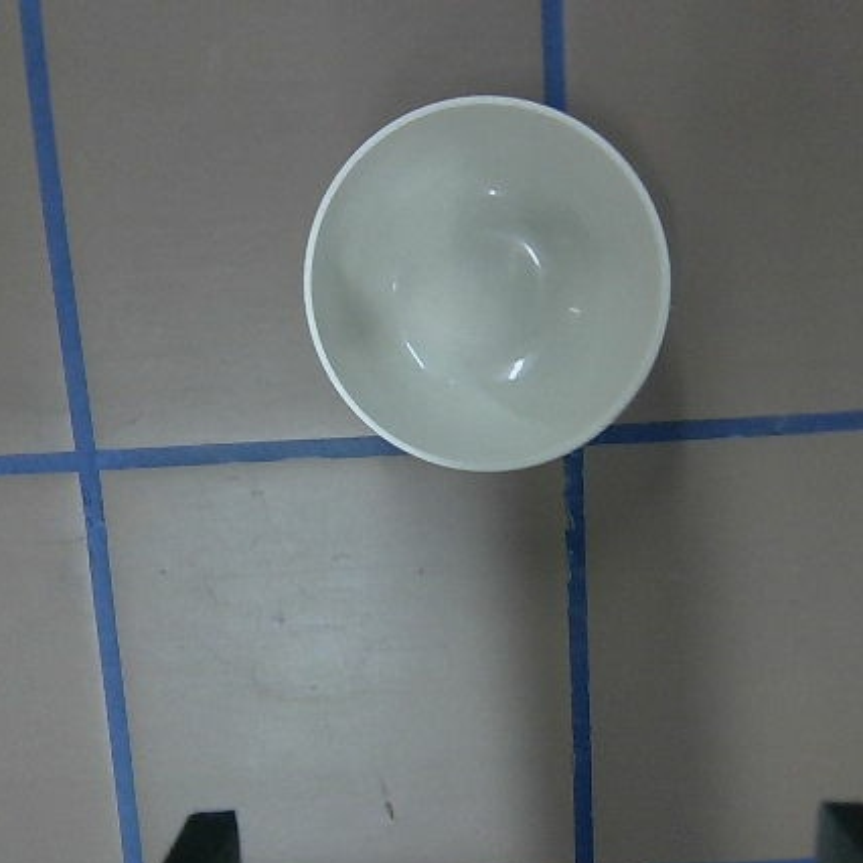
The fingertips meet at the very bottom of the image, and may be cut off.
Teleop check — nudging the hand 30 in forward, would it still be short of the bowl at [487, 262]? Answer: no
